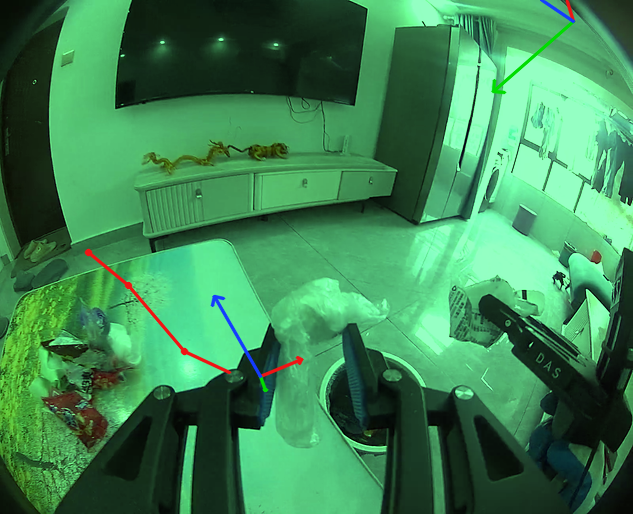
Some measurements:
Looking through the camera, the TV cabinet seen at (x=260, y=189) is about 1.3 metres away.
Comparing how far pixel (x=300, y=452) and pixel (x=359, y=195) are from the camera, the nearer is pixel (x=300, y=452).
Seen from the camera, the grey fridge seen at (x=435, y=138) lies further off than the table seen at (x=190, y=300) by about 1.1 metres.
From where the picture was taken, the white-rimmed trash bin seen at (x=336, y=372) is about 0.5 metres away.
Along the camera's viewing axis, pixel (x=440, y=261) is 1.5 metres out.
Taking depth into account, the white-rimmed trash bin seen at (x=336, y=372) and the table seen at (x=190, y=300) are 0.3 metres apart.
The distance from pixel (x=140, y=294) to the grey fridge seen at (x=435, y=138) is 1.9 metres.
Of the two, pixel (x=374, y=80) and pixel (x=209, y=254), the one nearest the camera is pixel (x=209, y=254).
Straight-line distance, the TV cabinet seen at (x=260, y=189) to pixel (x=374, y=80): 1.4 metres.
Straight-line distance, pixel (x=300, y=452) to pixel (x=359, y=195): 1.7 metres.
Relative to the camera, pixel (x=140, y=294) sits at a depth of 0.3 metres.
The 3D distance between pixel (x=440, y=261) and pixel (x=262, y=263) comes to 1.1 metres.
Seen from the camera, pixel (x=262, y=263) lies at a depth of 1.2 metres.
